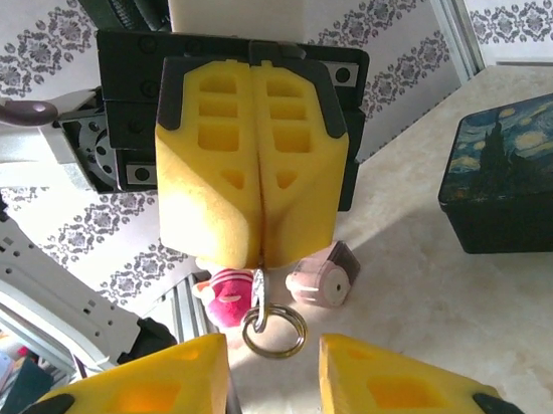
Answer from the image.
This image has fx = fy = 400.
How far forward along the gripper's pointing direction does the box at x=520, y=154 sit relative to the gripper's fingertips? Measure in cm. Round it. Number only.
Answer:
33
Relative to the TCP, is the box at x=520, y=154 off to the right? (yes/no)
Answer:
Yes
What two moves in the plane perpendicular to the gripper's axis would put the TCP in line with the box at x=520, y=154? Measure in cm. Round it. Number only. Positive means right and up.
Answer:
[27, -6]
